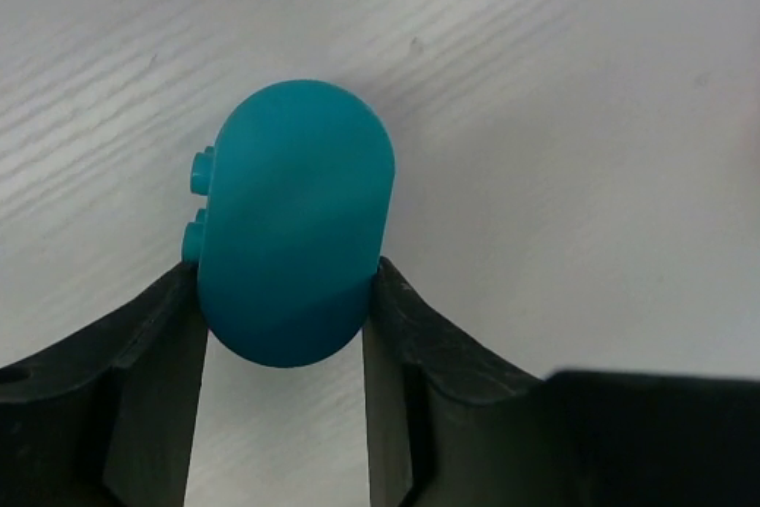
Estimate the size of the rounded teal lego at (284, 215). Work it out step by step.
True size ≈ 6.3 cm
Opposite edges: (258, 362), (310, 80)
Size in pixels = √((310 - 258)² + (362 - 80)²) = 287 px
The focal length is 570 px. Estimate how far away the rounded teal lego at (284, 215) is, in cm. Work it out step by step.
Depth = focal length · true size / size in pixels = 570 · 6.3 / 287 = 12.5 cm
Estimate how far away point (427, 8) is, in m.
0.153
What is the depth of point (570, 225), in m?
0.165
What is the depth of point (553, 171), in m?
0.162
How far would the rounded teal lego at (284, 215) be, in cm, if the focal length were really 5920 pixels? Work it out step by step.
Depth = focal length · true size / size in pixels = 5920 · 6.3 / 287 = 130.0 cm
